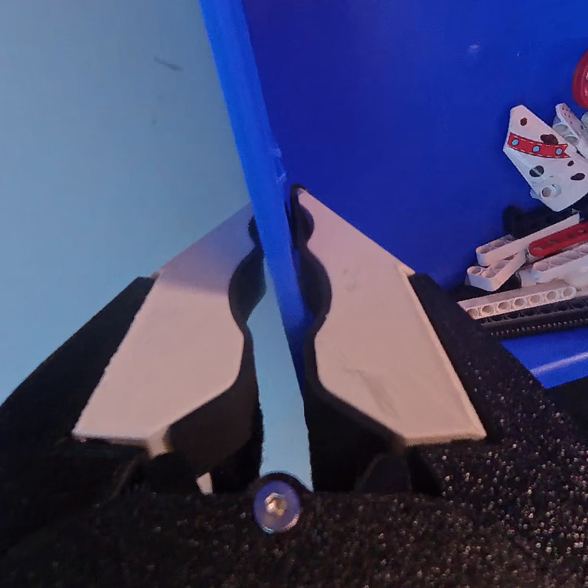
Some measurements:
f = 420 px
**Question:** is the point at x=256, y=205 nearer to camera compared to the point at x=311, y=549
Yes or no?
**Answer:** No

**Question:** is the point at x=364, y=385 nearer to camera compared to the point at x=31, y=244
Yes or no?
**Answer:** Yes

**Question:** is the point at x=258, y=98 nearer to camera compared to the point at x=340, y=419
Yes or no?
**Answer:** No

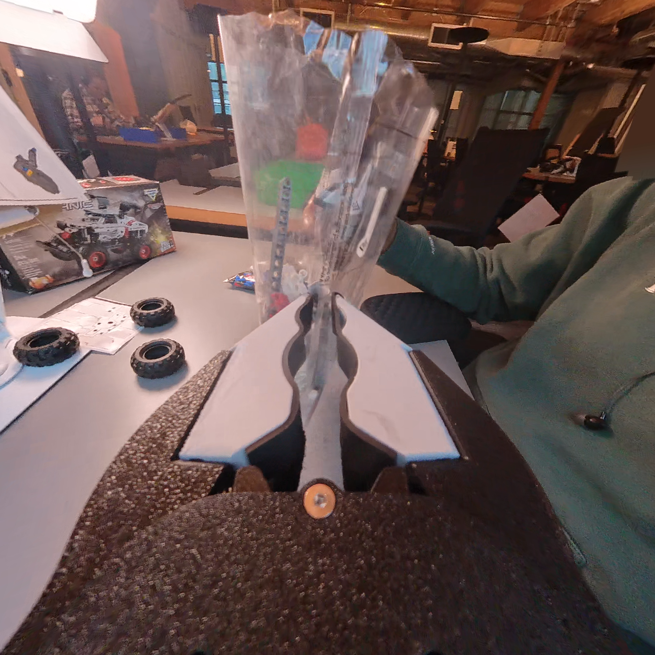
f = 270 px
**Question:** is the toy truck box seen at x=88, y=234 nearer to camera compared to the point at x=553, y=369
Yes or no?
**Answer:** No

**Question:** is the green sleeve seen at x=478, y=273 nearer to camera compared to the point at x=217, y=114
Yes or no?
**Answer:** Yes

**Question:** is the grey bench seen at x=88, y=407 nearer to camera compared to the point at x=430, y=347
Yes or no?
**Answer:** Yes

